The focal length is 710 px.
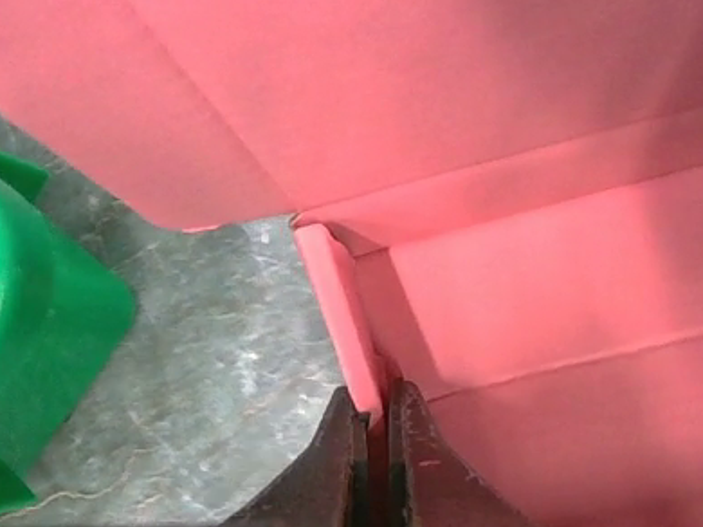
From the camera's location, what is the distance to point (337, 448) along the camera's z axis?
0.105 m

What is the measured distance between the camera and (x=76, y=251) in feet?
0.550

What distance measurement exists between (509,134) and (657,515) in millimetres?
85

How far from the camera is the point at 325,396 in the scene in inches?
6.22

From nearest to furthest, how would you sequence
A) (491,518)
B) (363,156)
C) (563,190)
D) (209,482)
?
1. (491,518)
2. (363,156)
3. (563,190)
4. (209,482)

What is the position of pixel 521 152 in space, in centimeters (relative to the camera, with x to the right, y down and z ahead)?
(2.9, -1.9, 12.1)

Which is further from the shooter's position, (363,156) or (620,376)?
(620,376)

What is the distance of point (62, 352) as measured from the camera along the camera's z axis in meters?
0.149

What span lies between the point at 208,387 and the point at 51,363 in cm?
3.5

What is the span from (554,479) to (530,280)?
0.042m

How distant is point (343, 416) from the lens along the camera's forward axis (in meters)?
0.120

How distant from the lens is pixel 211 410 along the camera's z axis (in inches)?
6.48

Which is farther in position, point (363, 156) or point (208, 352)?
point (208, 352)

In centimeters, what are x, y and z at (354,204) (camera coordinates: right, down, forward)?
(0.1, -1.1, 13.1)

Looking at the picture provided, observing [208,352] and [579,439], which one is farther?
[208,352]

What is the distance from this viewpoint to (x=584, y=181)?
0.441ft

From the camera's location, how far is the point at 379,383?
5.14 inches

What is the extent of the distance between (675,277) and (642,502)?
47mm

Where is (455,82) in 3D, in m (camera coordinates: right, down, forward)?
(0.014, -0.025, 0.098)

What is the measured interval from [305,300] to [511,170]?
5.9cm

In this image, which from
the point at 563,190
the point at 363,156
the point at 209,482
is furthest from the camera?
the point at 209,482

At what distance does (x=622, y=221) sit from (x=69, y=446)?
0.138m

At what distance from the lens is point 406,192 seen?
0.129 m
